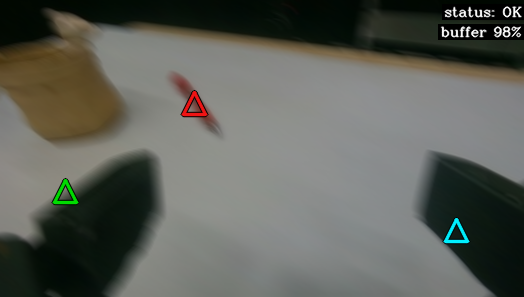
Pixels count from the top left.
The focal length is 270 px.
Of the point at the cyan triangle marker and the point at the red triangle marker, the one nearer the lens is the point at the cyan triangle marker.
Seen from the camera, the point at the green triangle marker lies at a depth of 21cm.
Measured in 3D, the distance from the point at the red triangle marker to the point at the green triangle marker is 14cm.
